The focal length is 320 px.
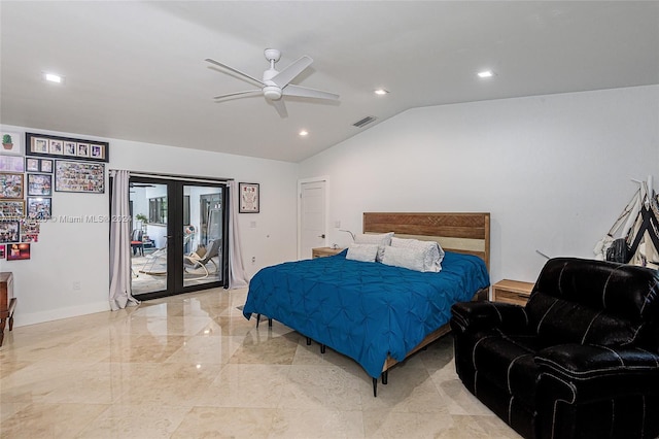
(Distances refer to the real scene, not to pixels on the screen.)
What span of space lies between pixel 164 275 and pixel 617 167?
6.15 meters

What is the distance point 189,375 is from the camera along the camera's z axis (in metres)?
2.72

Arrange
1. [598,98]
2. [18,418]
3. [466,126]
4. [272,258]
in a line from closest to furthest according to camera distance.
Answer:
1. [18,418]
2. [598,98]
3. [466,126]
4. [272,258]

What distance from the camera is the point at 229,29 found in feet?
7.86

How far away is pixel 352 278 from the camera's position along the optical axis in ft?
10.1

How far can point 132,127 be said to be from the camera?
4176 millimetres

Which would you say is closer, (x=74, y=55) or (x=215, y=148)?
(x=74, y=55)

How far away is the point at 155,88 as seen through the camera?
10.7ft

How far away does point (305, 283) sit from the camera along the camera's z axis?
121 inches

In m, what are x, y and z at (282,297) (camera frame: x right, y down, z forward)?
(-0.48, 0.80, 3.27)

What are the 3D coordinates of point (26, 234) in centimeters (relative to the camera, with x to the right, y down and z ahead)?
(-373, 18, 392)

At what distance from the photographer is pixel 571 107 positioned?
3.46 meters

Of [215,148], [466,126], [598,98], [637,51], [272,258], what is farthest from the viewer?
[272,258]

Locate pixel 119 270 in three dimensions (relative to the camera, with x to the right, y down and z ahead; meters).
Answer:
(-3.04, 0.74, 4.62)

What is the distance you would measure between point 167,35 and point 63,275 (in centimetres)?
357

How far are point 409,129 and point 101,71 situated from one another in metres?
3.75

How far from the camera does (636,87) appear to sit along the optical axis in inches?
123

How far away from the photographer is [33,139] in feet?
12.8

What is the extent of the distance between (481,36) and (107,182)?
4.86 meters

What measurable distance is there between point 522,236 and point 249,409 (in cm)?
345

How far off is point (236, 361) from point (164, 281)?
115 inches

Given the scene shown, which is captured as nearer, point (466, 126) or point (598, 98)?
point (598, 98)

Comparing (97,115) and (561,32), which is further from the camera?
(97,115)
